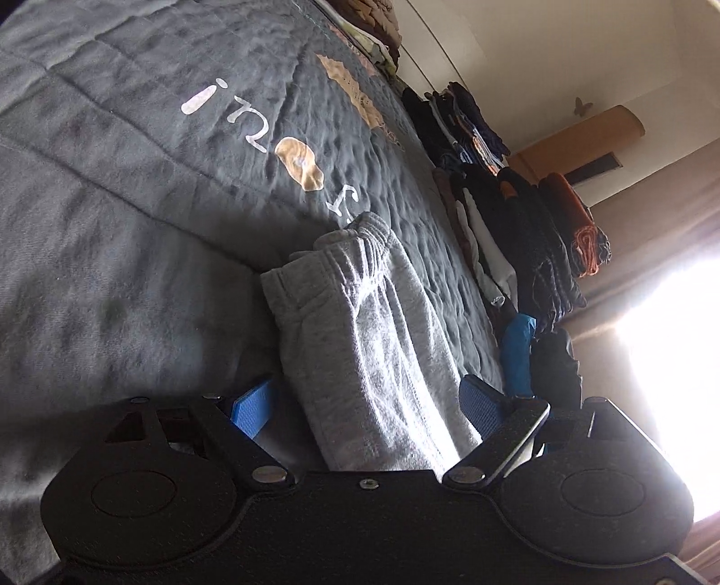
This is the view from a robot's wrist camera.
Q: how far the spot at pixel (166, 164) from the spot at pixel (559, 191)
Options: 0.793 m | 0.378 m
A: 0.793 m
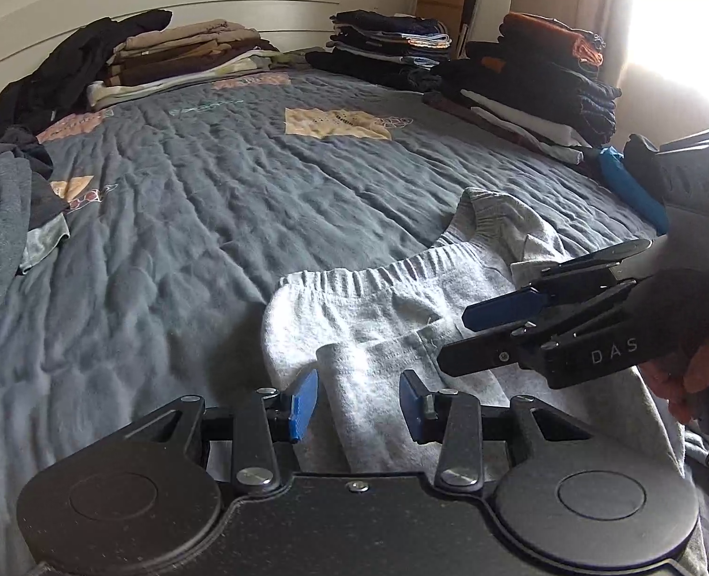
Q: how far the spot at pixel (235, 106) from the bed at pixel (209, 194)
Options: 0.436 m | 0.219 m | 0.871 m
A: 0.436 m
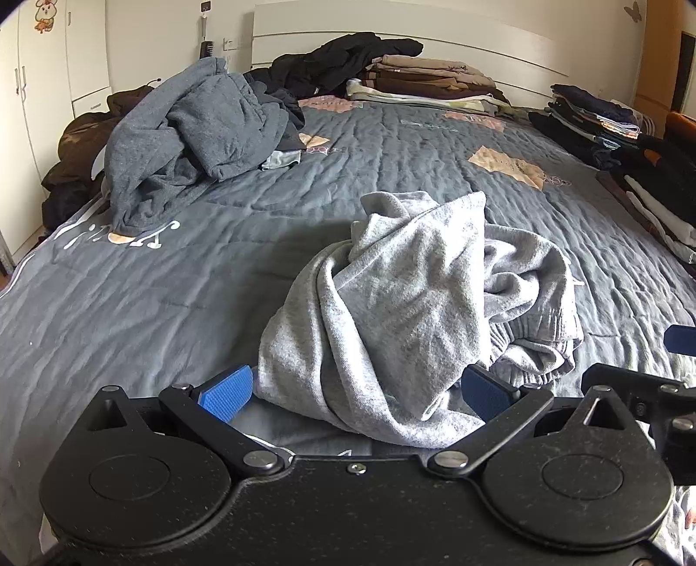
Q: how far the bed at pixel (130, 314) from the spot at pixel (466, 129)
Options: 0.642 m | 1.005 m
A: 1.005 m
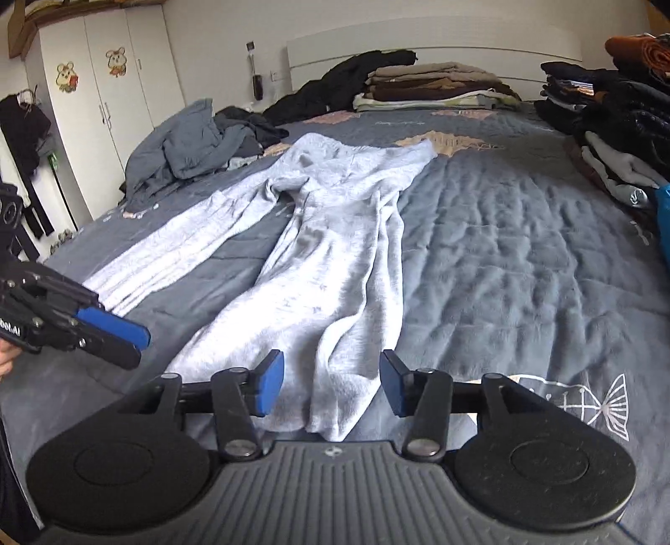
Q: how far the white wardrobe at pixel (105, 105) from the spot at pixel (502, 85)
Options: 2.492 m | 1.157 m | 5.367 m | 0.537 m
A: 2.492 m
